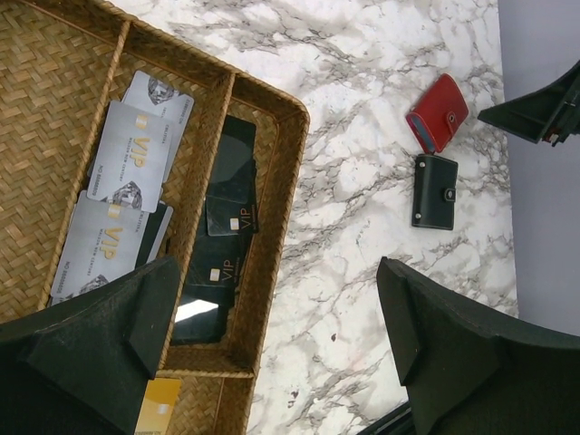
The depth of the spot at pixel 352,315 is 0.452 m.
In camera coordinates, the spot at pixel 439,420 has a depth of 0.093 m.
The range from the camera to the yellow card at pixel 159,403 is 0.319 m.
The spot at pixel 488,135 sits 0.618 m from the camera.
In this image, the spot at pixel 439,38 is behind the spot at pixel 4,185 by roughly 0.281 m.
